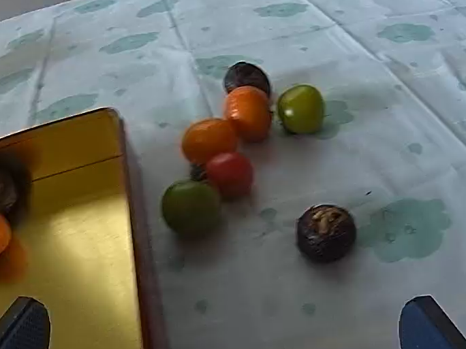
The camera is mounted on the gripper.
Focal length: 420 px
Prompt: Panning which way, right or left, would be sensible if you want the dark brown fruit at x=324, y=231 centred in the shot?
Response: right

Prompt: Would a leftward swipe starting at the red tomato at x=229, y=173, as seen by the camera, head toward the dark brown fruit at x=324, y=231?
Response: no

